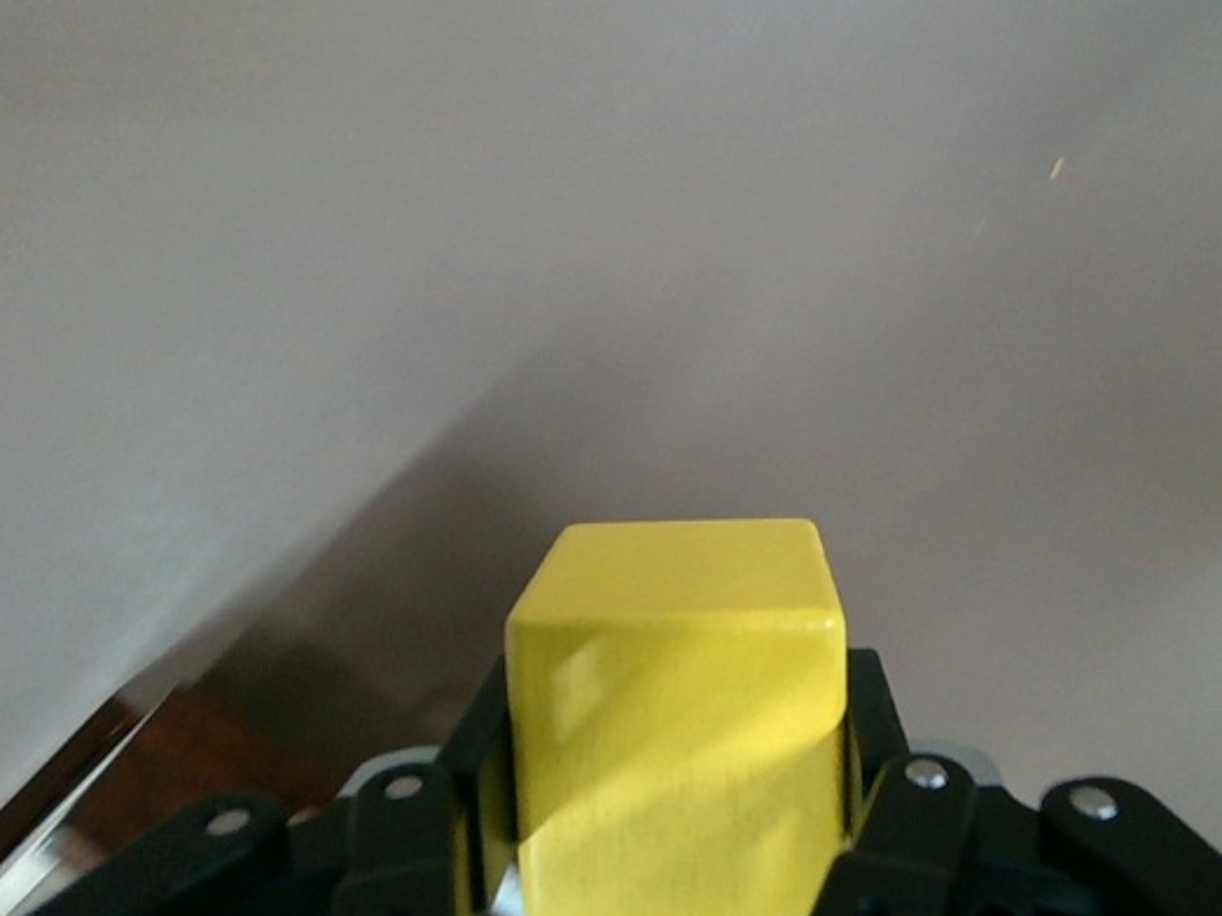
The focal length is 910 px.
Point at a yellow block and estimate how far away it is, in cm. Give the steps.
Pixel: (676, 650)
Edge pixels: (512, 719), (839, 719)
Span in the image = 839 - 512 = 327 px
Physical span ≈ 4.7 cm
Distance = focal length · physical span / span in the image = 910 · 4.7 / 327 = 13.1 cm
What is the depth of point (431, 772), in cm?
11.7
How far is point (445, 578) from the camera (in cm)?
44.6
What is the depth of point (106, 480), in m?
0.415
